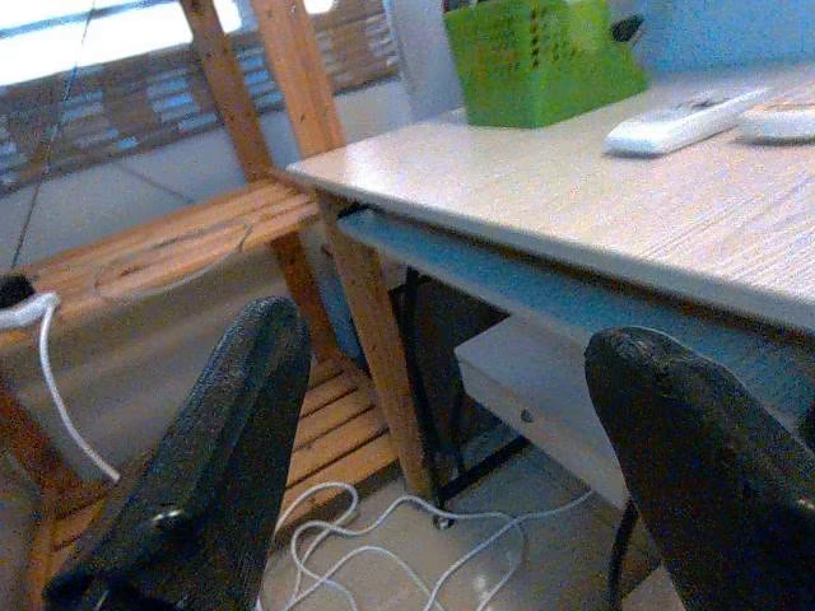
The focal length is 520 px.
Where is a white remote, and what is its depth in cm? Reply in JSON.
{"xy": [676, 122], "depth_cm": 34.5}
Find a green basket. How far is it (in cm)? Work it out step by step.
Location: (541, 57)
Opposite edges: (458, 79), (612, 38)
Apparent size = sqrt((612 - 458)^2 + (79 - 38)^2) = 159 px
True size: about 16.3 cm
Distance from the camera = focal length * true size / apparent size = 520 * 16.3 / 159 = 53.3 cm
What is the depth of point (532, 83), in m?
0.49
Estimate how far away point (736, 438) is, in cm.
6.5
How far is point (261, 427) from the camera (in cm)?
7.2
